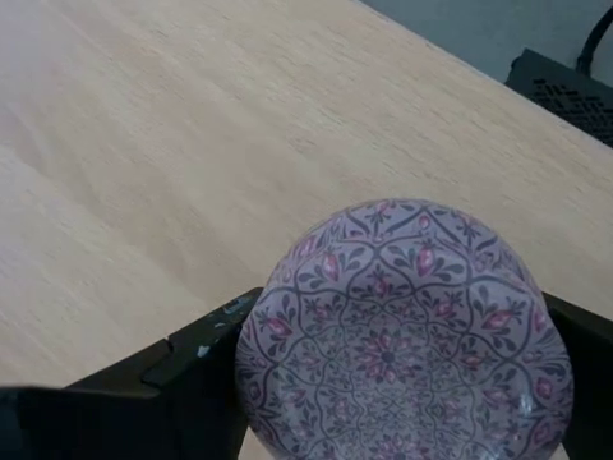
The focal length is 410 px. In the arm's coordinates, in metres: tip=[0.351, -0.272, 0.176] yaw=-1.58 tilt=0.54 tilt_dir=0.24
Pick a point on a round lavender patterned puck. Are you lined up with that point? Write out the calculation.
Round lavender patterned puck: pixel (405, 334)
Where the gripper would land: (389, 302)
Gap right in the image ~ 0.005 m
Gap up in the image ~ -0.006 m
Image right, in the arm's axes = (cos(yaw), sin(yaw)) = (cos(-1.58), sin(-1.58)) = (-0.009, -1.000)
Image up, in the arm's axes = (-sin(yaw), cos(yaw)) = (1.000, -0.009)
Move = gap right * image right + gap up * image up = 0.005 * (-0.009, -1.000) + (-0.006) * (1.000, -0.009) = (-0.006, -0.005) m
New position = tip + move = (0.351, -0.272) + (-0.006, -0.005) = (0.345, -0.277) m
Length of the move = sqrt((-0.006)**2 + (-0.005)**2) = 0.008 m
Lined up (within 0.02 m)? 0.008 < 0.02, so yes
